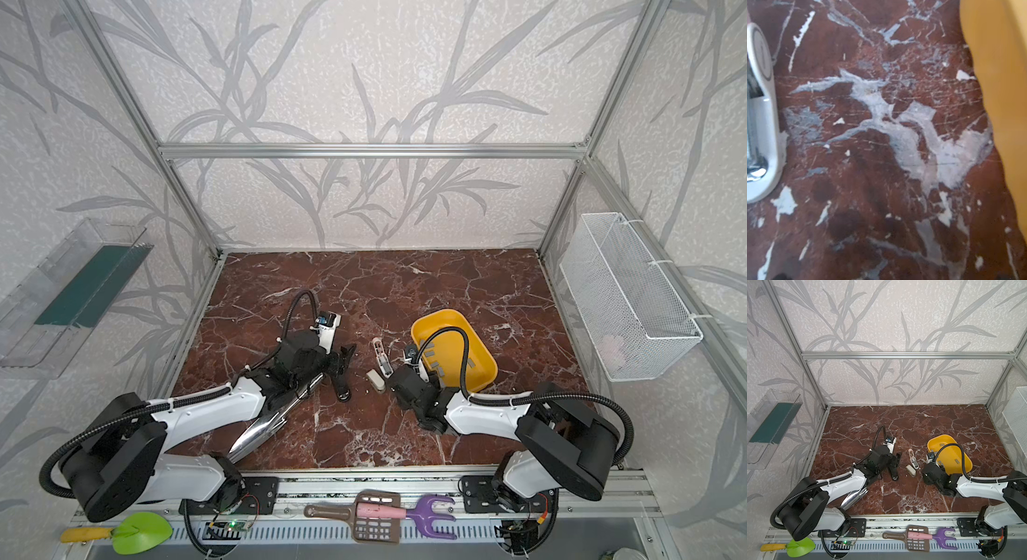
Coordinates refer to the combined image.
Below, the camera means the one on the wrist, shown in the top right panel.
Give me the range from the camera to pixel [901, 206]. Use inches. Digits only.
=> 5.0
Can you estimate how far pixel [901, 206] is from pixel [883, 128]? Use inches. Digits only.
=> 1.3
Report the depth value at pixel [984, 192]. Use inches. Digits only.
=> 5.1
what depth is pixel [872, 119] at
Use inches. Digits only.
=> 5.3
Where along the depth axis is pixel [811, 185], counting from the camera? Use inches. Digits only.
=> 5.1
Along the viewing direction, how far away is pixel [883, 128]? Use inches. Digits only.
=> 5.3
